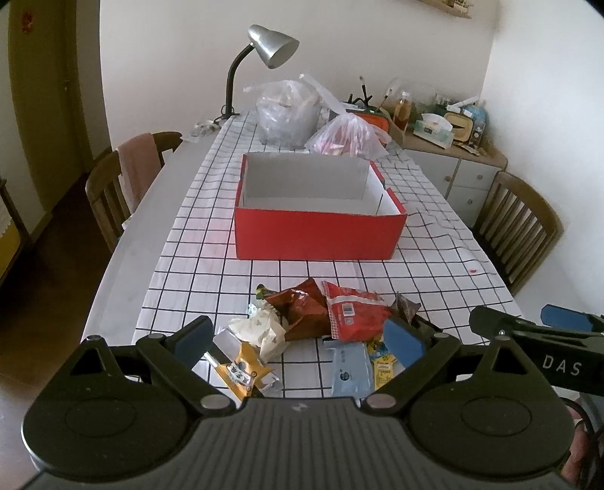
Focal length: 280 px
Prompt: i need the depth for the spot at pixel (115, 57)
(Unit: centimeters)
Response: 81.8

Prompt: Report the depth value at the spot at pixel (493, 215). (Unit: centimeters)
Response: 111.1

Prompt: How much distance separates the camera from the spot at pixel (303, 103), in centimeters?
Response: 78.8

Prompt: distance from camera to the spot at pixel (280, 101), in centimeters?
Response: 79.2

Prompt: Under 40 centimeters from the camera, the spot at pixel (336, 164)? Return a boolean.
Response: false

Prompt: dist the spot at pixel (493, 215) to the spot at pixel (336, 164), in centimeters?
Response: 99.3

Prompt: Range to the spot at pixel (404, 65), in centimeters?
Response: 101.5

